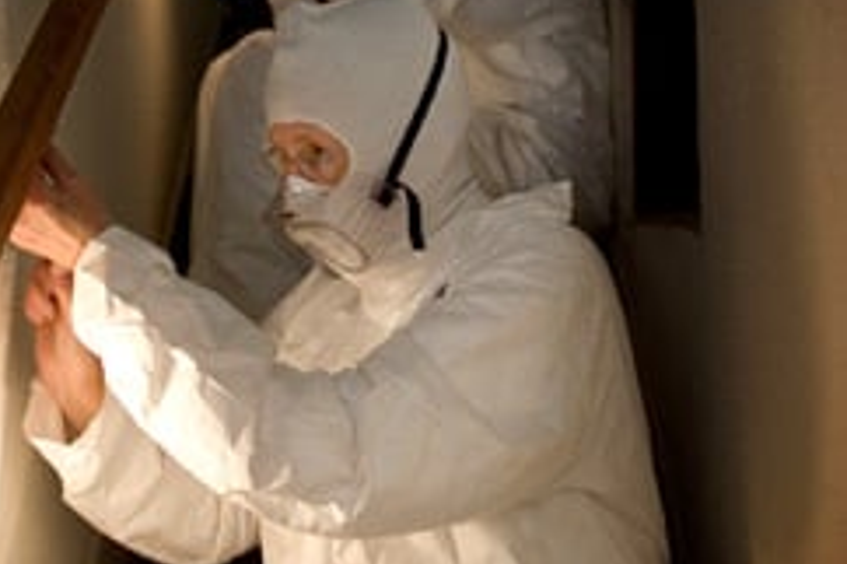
| depth order the coverall sleeve seen at 362,418 vs the elastic mask strap seen at 407,145 - farther | the elastic mask strap |
| camera range to the protective hood seen at 376,124 | 5.5 ft |
